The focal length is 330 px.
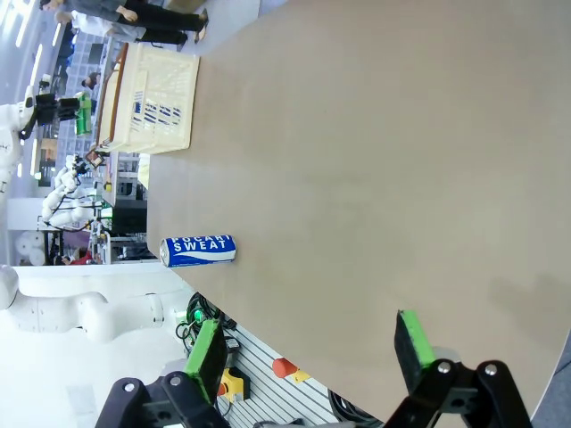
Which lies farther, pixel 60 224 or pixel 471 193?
pixel 60 224

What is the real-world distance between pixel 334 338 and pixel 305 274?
0.298ft

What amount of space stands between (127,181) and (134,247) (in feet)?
1.986

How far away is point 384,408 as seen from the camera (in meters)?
0.303

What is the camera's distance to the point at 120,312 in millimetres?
792

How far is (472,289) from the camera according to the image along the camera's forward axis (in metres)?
0.235

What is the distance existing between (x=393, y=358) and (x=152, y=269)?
65.00 inches

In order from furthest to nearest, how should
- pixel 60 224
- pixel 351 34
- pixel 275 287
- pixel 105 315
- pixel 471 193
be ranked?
pixel 60 224
pixel 105 315
pixel 275 287
pixel 351 34
pixel 471 193

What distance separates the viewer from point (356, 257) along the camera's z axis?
1.136 feet

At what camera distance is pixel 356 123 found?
1.128ft

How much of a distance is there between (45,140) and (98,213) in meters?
2.278

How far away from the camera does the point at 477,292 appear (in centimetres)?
23.1

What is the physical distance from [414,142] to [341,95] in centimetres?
12.0

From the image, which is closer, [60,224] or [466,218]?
[466,218]

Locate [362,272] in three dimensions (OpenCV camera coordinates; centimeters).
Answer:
(9.0, 5.1, 33.9)

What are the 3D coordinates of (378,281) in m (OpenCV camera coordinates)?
(0.102, 0.058, 0.321)

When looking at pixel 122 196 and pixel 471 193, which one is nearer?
pixel 471 193

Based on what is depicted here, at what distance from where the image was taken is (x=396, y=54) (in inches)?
11.45

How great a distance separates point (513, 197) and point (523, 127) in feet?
0.185

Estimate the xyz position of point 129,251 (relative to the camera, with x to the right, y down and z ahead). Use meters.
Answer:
(-1.350, 0.247, 2.734)

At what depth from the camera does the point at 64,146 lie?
3.711 metres

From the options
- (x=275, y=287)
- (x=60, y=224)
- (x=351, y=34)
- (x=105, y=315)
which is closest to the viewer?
(x=351, y=34)

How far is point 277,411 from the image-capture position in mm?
658
